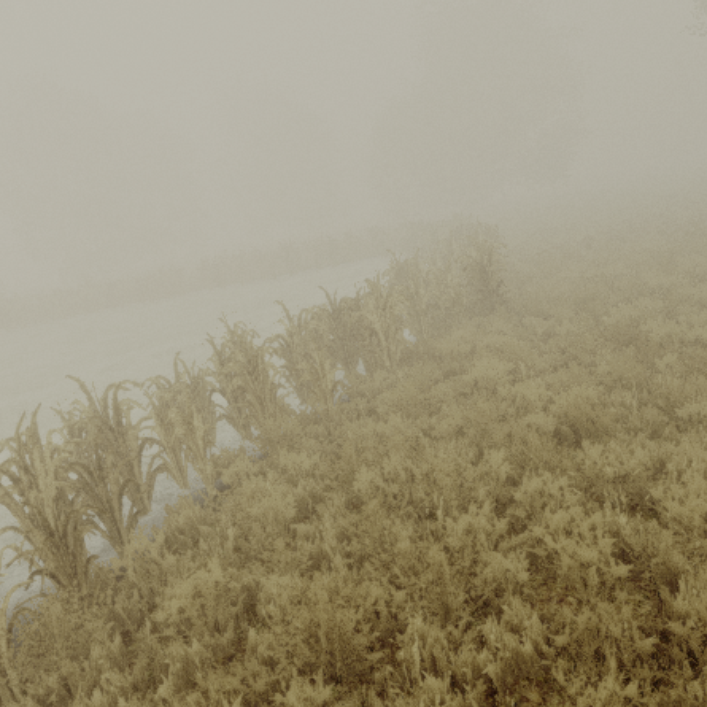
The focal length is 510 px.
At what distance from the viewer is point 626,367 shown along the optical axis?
7.28 meters

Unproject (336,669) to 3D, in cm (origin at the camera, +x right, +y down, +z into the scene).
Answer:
(-14, 234, 399)

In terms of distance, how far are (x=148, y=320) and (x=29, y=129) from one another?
26746mm

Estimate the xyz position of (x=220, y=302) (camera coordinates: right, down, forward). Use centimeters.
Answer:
(-682, -266, 2546)

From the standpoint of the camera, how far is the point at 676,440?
587 cm

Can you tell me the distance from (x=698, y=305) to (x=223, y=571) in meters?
10.0

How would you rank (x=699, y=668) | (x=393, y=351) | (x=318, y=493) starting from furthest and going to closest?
1. (x=393, y=351)
2. (x=318, y=493)
3. (x=699, y=668)

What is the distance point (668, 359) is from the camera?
24.5 ft

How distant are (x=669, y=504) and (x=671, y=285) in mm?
7835

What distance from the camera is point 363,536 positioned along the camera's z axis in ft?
16.9

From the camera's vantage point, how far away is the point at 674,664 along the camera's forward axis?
343cm

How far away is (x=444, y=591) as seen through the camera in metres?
4.29

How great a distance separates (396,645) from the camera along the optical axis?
3.98m

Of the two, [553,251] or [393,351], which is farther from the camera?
[553,251]

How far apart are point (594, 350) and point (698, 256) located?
760cm

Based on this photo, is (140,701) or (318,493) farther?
(318,493)

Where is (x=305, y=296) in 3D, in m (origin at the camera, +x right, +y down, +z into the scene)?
(-2.25, -2.74, 23.42)

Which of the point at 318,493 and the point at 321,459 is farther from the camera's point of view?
the point at 321,459

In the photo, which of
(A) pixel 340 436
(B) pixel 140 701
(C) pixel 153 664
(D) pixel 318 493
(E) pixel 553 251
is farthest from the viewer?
(E) pixel 553 251

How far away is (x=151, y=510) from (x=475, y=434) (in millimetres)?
4414
